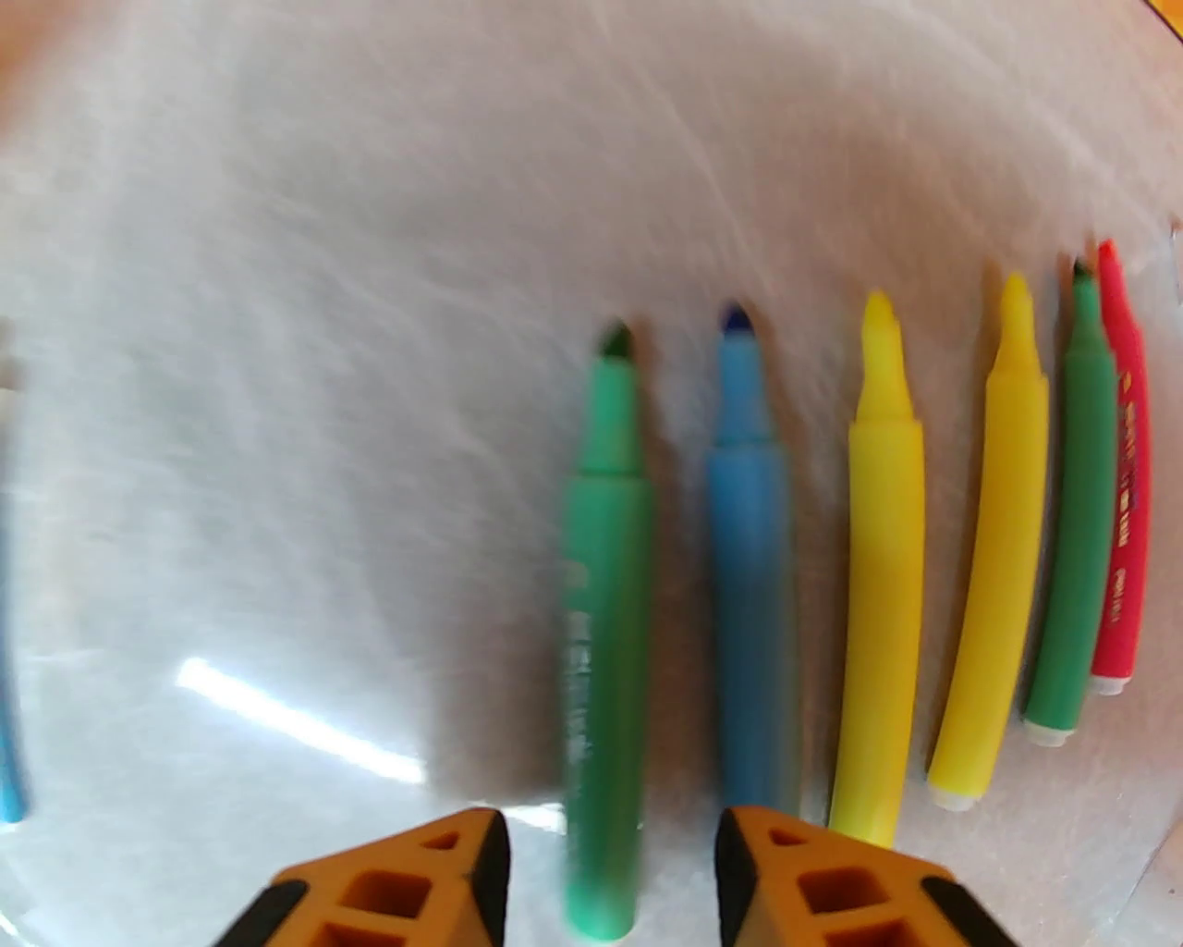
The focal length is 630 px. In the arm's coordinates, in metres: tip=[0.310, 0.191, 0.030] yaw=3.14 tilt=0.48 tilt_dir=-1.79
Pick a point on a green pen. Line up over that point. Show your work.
Green pen: pixel (605, 601)
Spot straight below the gripper: (604, 789)
Error right in the picture ≈ 0.000 m
Error up in the picture ≈ 0.033 m
Picture right, in the arm's axes = (cos(yaw), sin(yaw)) = (cos(3.14), sin(3.14)) = (-1.000, 0.002)
Picture up, in the arm's axes = (-sin(yaw), cos(yaw)) = (-0.002, -1.000)
Move = error right × picture right + error up × picture up = 0.000 × (-1.000, 0.002) + 0.033 × (-0.002, -1.000) = (0.000, -0.033) m
Goal = tip + move = (0.310, 0.191) + (0.000, -0.033) = (0.310, 0.158) m
Length of the move = √(0.000² + (-0.033)²) = 0.033 m
Lined up to begin with (within 0.02 m)? 0.033 ≥ 0.02, so no
